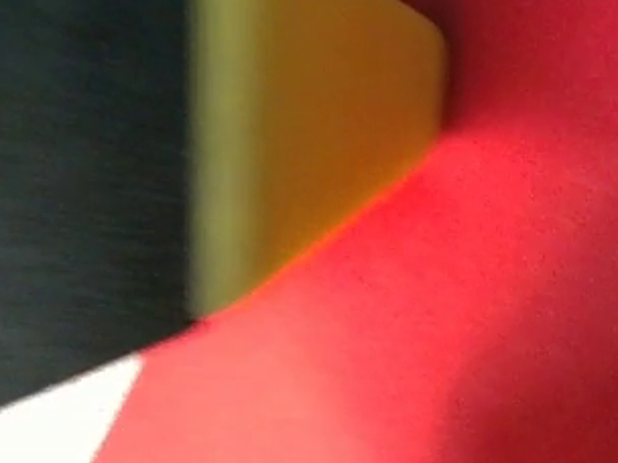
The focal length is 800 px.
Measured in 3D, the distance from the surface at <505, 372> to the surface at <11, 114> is 7 cm.
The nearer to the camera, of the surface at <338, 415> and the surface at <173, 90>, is the surface at <173, 90>.
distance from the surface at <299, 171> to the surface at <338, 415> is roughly 6 cm
